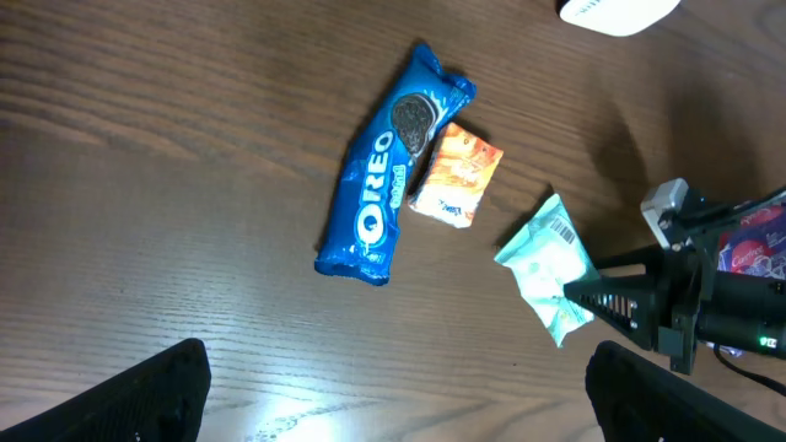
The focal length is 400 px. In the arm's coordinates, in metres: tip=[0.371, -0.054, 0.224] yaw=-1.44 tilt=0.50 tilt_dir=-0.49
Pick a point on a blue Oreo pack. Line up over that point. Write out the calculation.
Blue Oreo pack: at (430, 96)
Where the gripper would land: (304, 247)
Gap right in the image ≈ 0.090 m
Gap up in the image ≈ 0.119 m
Image right, in the arm's axes = (cos(yaw), sin(yaw)) = (cos(-1.44), sin(-1.44)) = (0.130, -0.991)
Image up, in the arm's axes = (-sin(yaw), cos(yaw)) = (0.991, 0.130)
Move = gap right * image right + gap up * image up = 0.090 * (0.130, -0.991) + 0.119 * (0.991, 0.130) = (0.130, -0.074) m
Target = tip + move = (0.371, -0.054) + (0.130, -0.074) = (0.501, -0.128) m
Length of the move = sqrt(0.130^2 + (-0.074)^2) = 0.150 m
Lined up before moving (within 0.02 m)? 0.150 >= 0.02, so no
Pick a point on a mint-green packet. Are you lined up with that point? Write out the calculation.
Mint-green packet: at (544, 255)
Where the gripper would land: (304, 247)
Gap right in the image ≈ 0.207 m
Gap up in the image ≈ -0.009 m
Image right, in the arm's axes = (cos(yaw), sin(yaw)) = (cos(-1.44), sin(-1.44)) = (0.130, -0.991)
Image up, in the arm's axes = (-sin(yaw), cos(yaw)) = (0.991, 0.130)
Move = gap right * image right + gap up * image up = 0.207 * (0.130, -0.991) + (-0.009) * (0.991, 0.130) = (0.018, -0.206) m
Target = tip + move = (0.371, -0.054) + (0.018, -0.206) = (0.389, -0.260) m
Length of the move = sqrt(0.018^2 + (-0.206)^2) = 0.207 m
Lined up (within 0.02 m)? 0.207 >= 0.02, so no
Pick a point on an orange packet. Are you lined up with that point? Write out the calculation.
Orange packet: at (464, 158)
Where the gripper would land: (304, 247)
Gap right in the image ≈ 0.120 m
Gap up in the image ≈ 0.072 m
Image right, in the arm's axes = (cos(yaw), sin(yaw)) = (cos(-1.44), sin(-1.44)) = (0.130, -0.991)
Image up, in the arm's axes = (-sin(yaw), cos(yaw)) = (0.991, 0.130)
Move = gap right * image right + gap up * image up = 0.120 * (0.130, -0.991) + 0.072 * (0.991, 0.130) = (0.087, -0.110) m
Target = tip + move = (0.371, -0.054) + (0.087, -0.110) = (0.458, -0.164) m
Length of the move = sqrt(0.087^2 + (-0.110)^2) = 0.140 m
Lined up (within 0.02 m)? 0.140 >= 0.02, so no
